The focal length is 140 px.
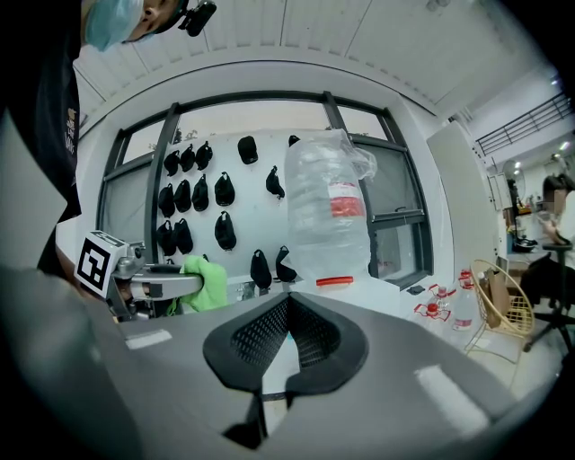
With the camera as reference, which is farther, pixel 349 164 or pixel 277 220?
pixel 277 220

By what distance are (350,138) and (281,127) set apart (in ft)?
2.119

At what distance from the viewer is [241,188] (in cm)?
96.7

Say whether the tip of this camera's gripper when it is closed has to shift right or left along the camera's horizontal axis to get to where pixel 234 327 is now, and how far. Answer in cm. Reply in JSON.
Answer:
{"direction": "left", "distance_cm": 2.1}

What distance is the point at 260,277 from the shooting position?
2.750 ft

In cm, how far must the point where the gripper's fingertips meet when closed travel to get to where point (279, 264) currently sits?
81.0

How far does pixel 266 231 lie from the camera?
3.144 ft

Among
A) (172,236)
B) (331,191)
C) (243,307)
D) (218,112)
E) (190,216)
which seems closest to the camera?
(243,307)

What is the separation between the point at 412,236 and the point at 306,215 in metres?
1.597

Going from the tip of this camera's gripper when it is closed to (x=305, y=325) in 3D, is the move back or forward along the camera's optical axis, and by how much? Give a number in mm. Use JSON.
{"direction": "back", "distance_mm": 25}

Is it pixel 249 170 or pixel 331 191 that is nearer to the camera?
pixel 331 191

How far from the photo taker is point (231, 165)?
3.201 ft

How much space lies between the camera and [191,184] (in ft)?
3.006

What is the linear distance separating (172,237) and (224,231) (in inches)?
15.30

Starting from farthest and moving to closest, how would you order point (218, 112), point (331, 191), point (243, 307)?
point (218, 112) → point (331, 191) → point (243, 307)

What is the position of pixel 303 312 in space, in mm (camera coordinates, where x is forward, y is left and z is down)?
(85, -10, 59)

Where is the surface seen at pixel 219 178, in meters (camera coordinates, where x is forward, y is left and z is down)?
(0.948, 0.534, -0.376)

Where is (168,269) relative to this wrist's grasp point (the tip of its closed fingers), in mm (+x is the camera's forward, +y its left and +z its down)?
(74, 198, 21)

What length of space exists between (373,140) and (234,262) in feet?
5.529

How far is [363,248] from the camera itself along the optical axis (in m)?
0.339

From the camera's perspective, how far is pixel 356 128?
1.223 metres

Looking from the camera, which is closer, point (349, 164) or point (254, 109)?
point (349, 164)

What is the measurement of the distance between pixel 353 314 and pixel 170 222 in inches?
49.48

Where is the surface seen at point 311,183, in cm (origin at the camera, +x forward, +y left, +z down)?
(36.6, -6.3, -12.1)

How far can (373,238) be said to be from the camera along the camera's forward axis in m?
1.023

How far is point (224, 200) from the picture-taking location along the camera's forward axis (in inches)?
35.80

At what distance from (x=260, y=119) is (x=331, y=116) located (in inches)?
28.34
